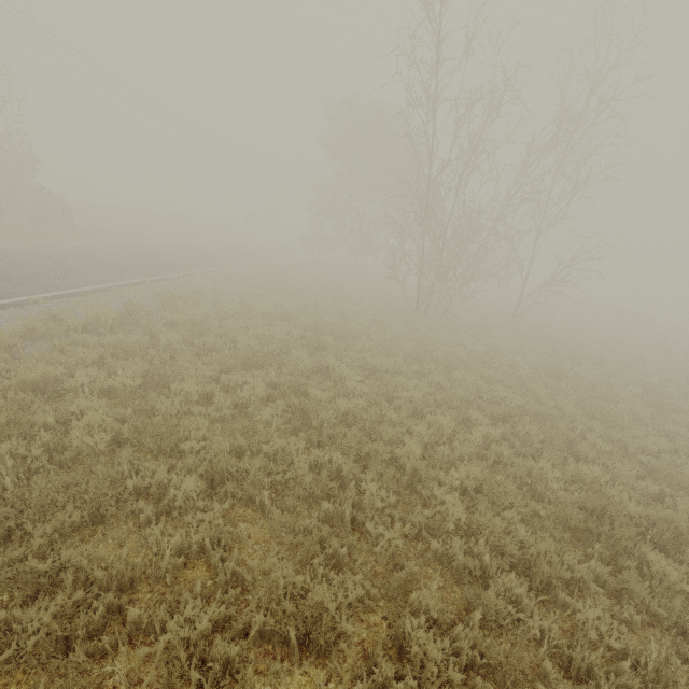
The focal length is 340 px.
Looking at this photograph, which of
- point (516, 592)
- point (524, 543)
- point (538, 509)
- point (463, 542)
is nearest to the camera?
point (516, 592)

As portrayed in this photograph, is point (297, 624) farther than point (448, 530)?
No

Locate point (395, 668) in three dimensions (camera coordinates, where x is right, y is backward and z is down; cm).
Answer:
(49, -332, 312)

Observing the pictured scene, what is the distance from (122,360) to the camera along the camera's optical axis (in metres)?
7.64

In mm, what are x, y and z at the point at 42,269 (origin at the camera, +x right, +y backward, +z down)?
(-11039, -12594, -2735)

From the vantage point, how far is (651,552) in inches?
184

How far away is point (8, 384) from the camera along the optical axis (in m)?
5.58

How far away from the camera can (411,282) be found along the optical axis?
30.3 meters

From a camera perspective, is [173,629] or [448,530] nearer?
[173,629]

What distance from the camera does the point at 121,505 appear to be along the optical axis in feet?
14.4

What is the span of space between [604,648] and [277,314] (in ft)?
38.1

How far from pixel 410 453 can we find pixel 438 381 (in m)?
3.79

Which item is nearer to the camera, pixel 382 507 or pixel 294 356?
pixel 382 507

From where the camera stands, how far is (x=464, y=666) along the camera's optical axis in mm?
3309

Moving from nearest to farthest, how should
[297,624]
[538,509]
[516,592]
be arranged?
[297,624] < [516,592] < [538,509]

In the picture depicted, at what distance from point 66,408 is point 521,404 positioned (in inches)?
385

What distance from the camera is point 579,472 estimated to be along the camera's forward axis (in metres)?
6.31

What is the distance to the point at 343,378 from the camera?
887 cm

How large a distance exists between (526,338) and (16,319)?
17919 mm

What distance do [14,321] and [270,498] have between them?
28.1 feet
